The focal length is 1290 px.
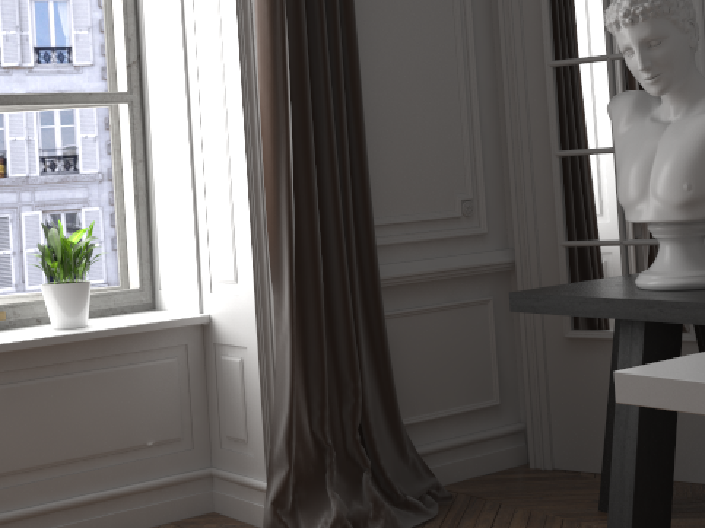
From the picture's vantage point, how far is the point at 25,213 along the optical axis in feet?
24.3

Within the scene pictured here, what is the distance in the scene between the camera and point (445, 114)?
4795mm

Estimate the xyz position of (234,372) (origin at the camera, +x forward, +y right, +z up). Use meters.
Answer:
(4.45, -0.40, -0.37)

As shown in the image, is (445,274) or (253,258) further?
(445,274)

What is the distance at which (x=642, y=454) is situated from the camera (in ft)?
12.4

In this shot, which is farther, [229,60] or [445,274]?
[445,274]

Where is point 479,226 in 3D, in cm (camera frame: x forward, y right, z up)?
(489, 48, 14)

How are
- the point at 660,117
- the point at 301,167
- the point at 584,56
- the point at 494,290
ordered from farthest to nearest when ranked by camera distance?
the point at 494,290 → the point at 584,56 → the point at 301,167 → the point at 660,117

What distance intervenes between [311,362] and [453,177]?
985mm

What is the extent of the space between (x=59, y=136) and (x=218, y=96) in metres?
3.35

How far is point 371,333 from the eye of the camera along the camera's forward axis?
4.45 m

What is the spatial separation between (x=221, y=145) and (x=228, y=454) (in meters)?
1.07

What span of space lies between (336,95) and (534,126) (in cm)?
88

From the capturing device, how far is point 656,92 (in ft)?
12.4

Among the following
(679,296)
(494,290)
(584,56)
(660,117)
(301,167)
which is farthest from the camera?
(494,290)

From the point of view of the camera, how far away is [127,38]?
4.73m

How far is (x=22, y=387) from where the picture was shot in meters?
4.20

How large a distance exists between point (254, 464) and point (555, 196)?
1.46 meters

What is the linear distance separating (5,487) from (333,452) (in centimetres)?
105

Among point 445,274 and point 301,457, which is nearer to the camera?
point 301,457

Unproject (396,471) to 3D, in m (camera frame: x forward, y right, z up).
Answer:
(4.46, 0.15, -0.70)

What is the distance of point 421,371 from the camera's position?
4.73 metres

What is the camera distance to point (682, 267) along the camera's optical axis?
3811 millimetres
